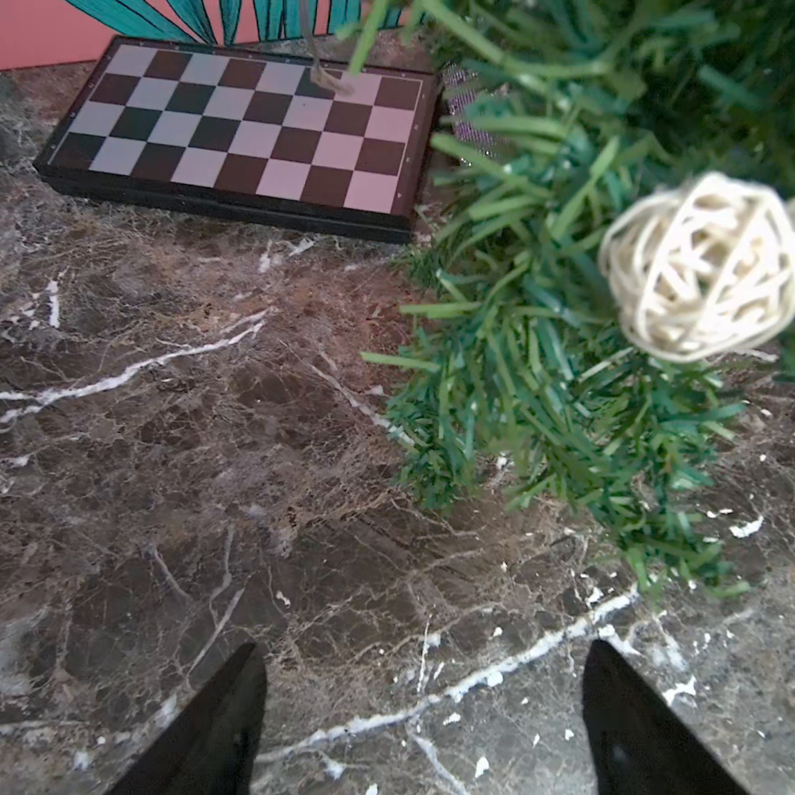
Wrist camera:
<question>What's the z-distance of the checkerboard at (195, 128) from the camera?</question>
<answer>35.0 cm</answer>
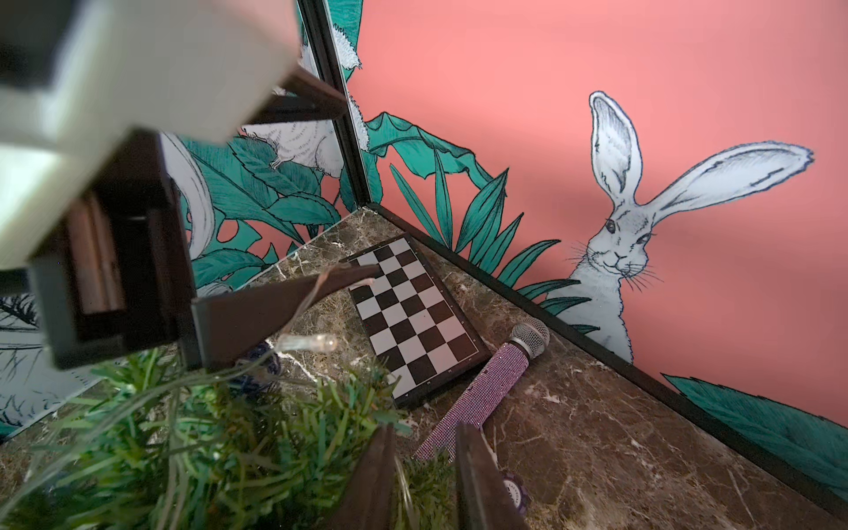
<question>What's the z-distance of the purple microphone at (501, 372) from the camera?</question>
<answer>37.8 cm</answer>
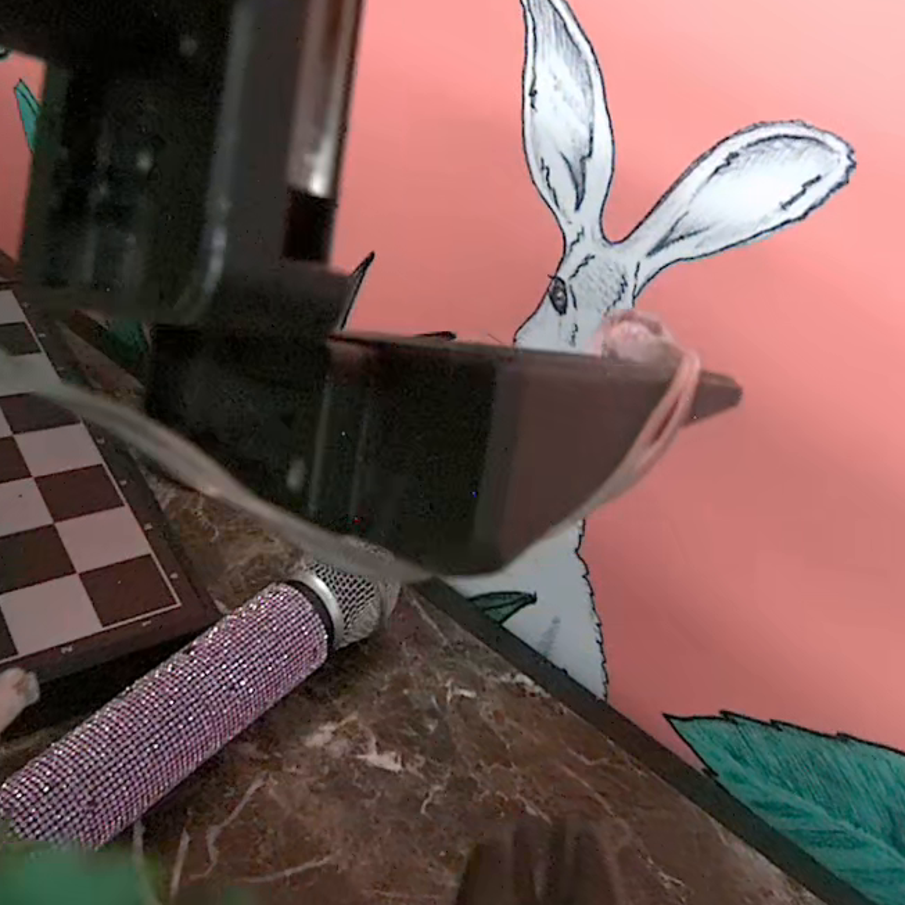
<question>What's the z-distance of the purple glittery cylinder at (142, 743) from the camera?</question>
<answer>34.5 cm</answer>
